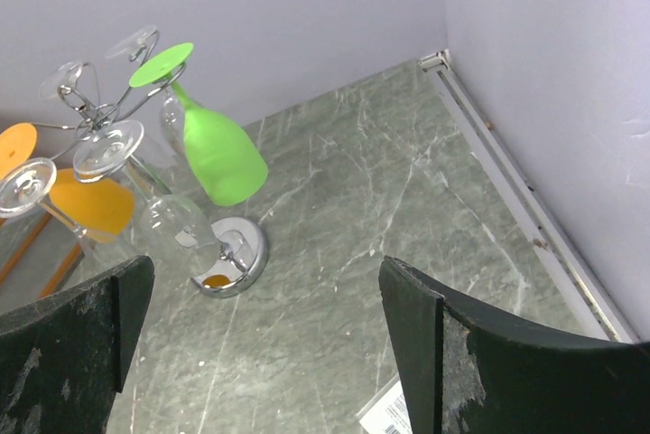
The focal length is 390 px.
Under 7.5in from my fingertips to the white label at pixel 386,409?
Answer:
No
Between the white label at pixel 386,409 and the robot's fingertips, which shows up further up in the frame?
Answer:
The robot's fingertips
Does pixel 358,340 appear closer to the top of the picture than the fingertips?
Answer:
No
